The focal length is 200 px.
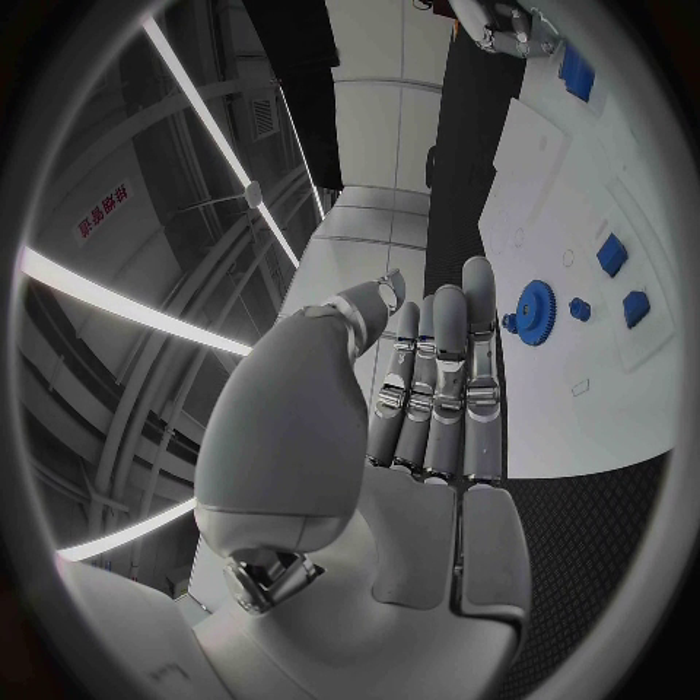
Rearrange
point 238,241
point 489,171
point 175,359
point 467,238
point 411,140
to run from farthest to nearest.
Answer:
point 238,241, point 175,359, point 411,140, point 467,238, point 489,171

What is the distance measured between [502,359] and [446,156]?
69.9cm

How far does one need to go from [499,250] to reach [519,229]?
6.1cm

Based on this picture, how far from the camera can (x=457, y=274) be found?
47.4 cm

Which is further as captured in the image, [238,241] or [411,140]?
[238,241]

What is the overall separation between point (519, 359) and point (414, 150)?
71.51 inches

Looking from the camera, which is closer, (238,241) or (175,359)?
(175,359)

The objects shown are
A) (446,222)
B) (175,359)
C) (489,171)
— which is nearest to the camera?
(489,171)

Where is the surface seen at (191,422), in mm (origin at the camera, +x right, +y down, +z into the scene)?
(-1993, 701, 1890)

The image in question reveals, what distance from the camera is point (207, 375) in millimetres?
2047

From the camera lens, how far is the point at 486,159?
0.283 m

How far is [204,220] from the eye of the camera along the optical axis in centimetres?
192.7

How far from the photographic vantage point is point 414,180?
157.1 centimetres

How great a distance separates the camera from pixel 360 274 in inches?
64.29

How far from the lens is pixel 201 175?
166.6 centimetres

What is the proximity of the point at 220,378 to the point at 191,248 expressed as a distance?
1413 millimetres

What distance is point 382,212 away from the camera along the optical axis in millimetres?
1957

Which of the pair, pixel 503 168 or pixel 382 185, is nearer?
pixel 503 168

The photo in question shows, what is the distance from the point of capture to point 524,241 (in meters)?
0.193

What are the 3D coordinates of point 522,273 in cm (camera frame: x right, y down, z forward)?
(22.5, -8.3, 20.2)

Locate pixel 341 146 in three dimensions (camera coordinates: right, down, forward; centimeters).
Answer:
(-11.4, -152.7, 147.8)

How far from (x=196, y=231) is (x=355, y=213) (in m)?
2.068

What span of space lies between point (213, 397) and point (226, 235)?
1.621 metres
